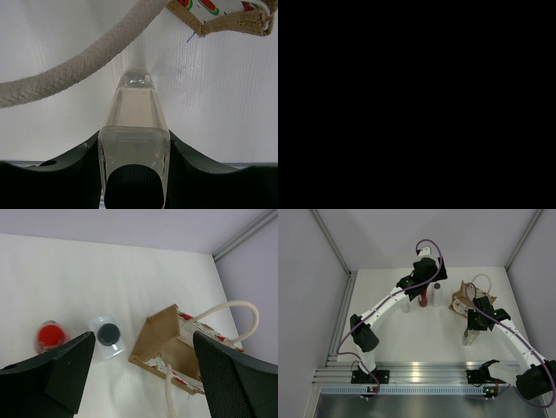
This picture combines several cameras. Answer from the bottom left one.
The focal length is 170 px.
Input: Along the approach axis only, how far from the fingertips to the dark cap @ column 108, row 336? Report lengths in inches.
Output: 2.6 inches.
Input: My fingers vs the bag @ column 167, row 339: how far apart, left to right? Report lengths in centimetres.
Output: It's 5.5 centimetres right.
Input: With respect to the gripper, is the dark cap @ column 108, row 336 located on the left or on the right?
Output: Hmm, left.
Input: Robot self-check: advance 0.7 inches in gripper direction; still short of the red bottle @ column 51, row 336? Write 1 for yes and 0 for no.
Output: 1
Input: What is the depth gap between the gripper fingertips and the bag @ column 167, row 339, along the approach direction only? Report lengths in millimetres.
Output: 113 millimetres forward.
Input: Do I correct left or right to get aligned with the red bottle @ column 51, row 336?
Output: For the red bottle @ column 51, row 336, it's left.
